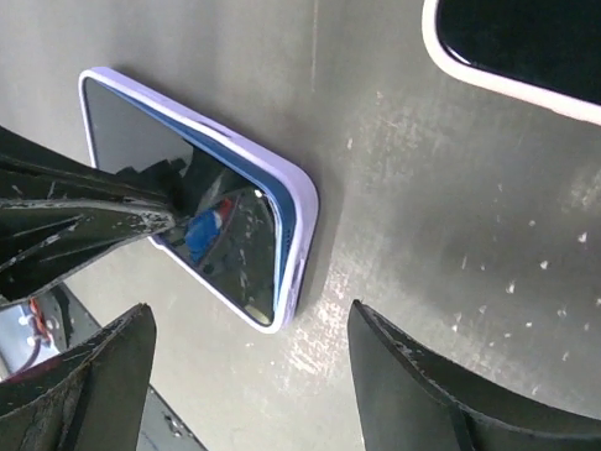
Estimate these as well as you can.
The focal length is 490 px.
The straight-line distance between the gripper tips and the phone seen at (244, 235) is 49 mm.
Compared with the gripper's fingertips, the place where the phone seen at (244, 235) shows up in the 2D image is higher.
